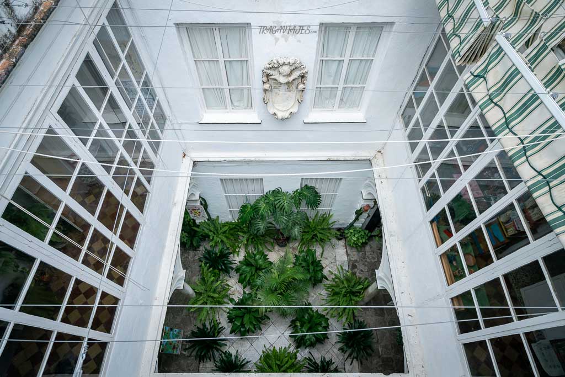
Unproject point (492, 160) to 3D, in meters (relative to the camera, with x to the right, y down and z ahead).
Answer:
(2.76, -0.36, 4.05)

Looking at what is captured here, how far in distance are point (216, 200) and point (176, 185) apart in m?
1.80

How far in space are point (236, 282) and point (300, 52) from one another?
6224mm

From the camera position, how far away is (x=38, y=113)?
295 cm

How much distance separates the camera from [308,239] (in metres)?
9.16

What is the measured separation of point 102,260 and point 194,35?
4.04 metres

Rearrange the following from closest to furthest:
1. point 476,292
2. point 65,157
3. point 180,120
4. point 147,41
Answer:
point 65,157 < point 476,292 < point 147,41 < point 180,120

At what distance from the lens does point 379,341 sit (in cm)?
792

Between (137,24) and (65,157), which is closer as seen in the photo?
(65,157)

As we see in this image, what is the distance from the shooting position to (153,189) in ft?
19.6

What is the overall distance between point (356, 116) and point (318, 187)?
2.56 meters

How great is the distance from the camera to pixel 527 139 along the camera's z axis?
307 centimetres

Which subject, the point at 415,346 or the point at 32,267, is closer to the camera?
the point at 32,267

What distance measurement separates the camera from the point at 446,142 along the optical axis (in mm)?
5105

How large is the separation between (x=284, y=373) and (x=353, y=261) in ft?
14.2

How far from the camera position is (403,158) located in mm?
6586

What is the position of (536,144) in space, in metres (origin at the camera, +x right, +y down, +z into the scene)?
(2.42, -0.42, 2.94)

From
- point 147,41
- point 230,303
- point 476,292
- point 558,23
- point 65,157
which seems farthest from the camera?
point 230,303

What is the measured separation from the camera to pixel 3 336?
108 inches

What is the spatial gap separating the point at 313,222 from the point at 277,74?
189 inches

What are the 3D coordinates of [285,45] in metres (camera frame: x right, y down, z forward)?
(0.05, -2.54, 5.47)

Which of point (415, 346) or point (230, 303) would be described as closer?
point (415, 346)

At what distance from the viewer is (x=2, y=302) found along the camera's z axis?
278 centimetres
